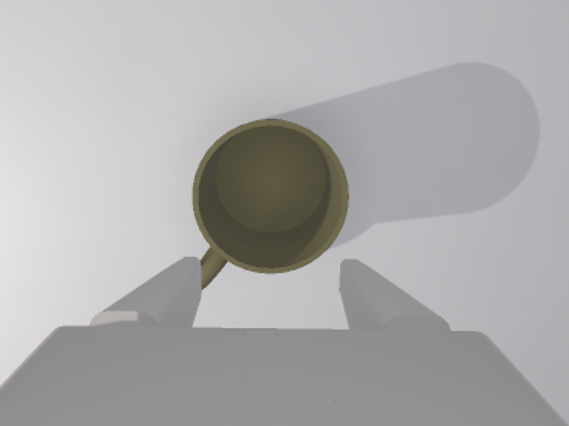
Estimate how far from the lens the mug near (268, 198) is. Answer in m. The mug near (268, 198) appears at a camera distance of 0.303 m.
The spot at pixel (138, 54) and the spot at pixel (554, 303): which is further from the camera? Between the spot at pixel (554, 303) and the spot at pixel (138, 54), the one that lies farther from the camera is the spot at pixel (554, 303).
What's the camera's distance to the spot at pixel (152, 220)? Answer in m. The camera is separated from the spot at pixel (152, 220) by 0.308 m.
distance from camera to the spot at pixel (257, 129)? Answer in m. The estimated depth of the spot at pixel (257, 129) from the camera is 0.293 m.
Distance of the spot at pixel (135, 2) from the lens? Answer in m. The camera's distance to the spot at pixel (135, 2) comes out to 0.278 m.
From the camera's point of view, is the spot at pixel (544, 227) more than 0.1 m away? Yes
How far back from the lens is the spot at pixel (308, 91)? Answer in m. The spot at pixel (308, 91) appears at a camera distance of 0.293 m.
